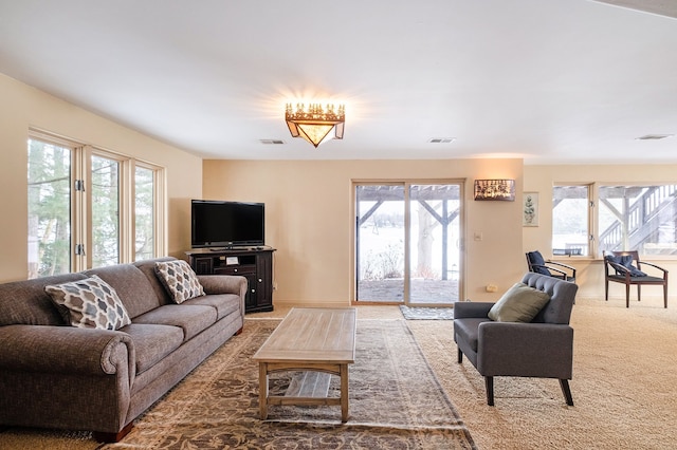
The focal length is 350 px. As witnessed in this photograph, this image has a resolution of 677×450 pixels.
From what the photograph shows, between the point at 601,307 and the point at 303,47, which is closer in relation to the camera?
the point at 303,47

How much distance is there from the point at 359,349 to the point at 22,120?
3464mm

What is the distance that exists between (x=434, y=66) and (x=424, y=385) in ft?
7.85

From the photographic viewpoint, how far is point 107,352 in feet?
6.40

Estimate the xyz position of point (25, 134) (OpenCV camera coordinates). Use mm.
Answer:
(-2388, -691, 2658)

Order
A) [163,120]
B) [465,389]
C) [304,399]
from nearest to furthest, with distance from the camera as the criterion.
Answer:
[304,399] → [465,389] → [163,120]

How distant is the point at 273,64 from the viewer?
2.29 m

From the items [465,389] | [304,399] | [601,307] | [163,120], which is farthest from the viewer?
[601,307]

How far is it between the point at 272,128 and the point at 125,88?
146cm

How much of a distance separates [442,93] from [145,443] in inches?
124

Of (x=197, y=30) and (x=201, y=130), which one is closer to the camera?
(x=197, y=30)

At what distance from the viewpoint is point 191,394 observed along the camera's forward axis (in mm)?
2631

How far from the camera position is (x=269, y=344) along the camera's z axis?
8.09ft

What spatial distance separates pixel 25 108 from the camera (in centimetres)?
266

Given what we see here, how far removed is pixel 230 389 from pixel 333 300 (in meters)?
3.03

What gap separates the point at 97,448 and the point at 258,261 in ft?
10.3

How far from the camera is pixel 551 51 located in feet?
6.84

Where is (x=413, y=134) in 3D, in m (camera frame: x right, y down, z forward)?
(0.87, -1.06, 4.08)

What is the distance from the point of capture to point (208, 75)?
247 cm

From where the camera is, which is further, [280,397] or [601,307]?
[601,307]

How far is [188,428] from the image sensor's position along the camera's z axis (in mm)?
2201

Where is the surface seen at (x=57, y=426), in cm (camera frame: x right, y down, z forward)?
(-167, 120, 207)

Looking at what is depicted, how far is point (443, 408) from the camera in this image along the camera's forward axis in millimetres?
2443
